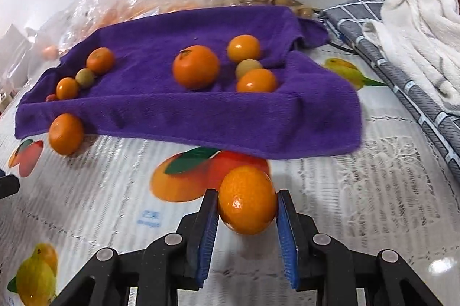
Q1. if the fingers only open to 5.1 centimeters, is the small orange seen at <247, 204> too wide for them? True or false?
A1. false

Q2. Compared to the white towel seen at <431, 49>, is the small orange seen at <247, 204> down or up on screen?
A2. down

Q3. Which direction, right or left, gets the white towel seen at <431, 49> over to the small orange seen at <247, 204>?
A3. left

